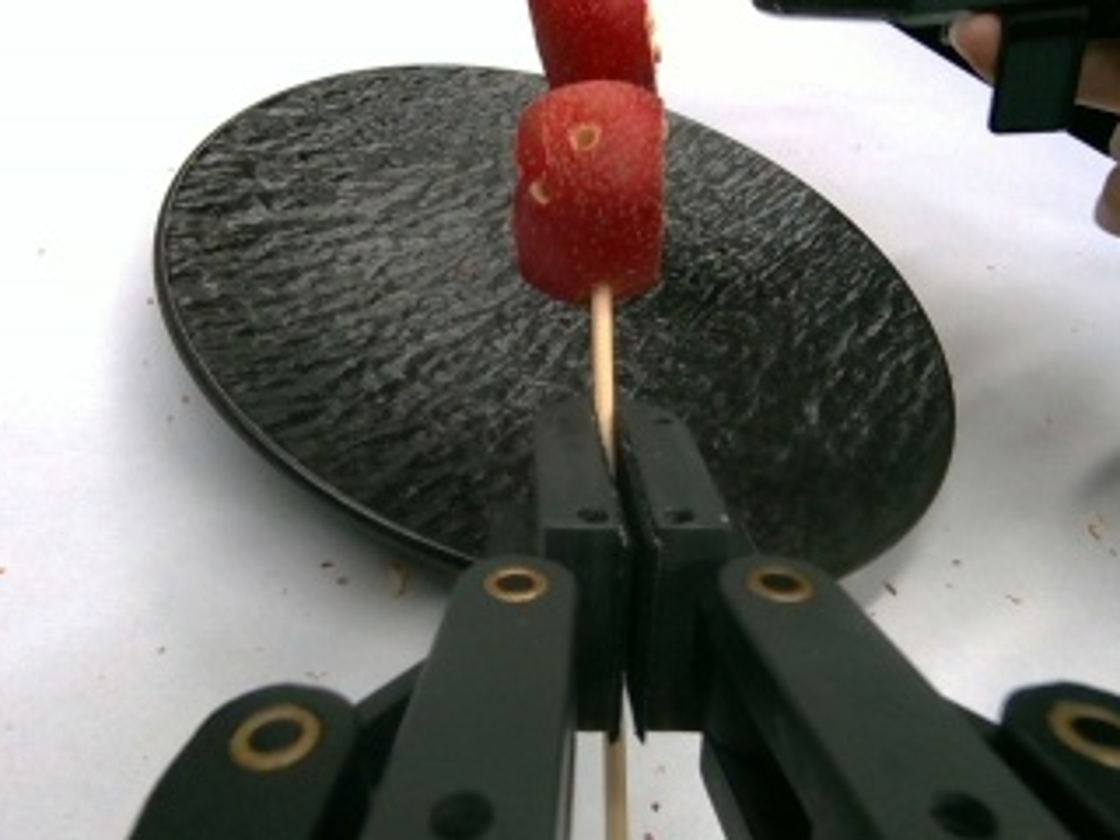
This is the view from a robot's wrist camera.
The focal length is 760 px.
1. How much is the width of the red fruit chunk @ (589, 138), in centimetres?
2.1 centimetres.
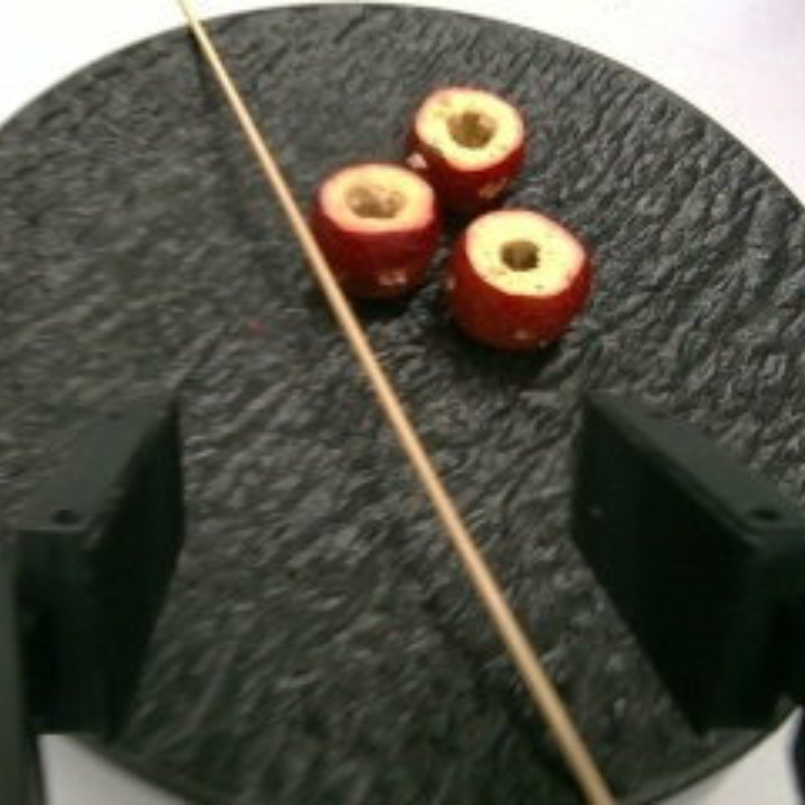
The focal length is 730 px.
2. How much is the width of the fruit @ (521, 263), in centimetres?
2.9 centimetres.
